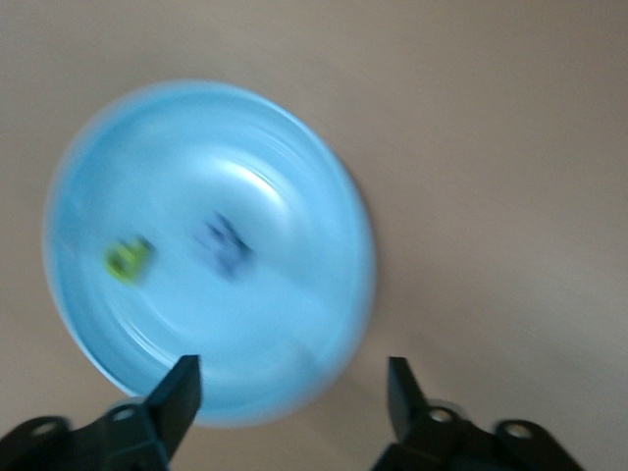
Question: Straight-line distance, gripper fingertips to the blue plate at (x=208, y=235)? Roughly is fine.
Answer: About 11 centimeters.

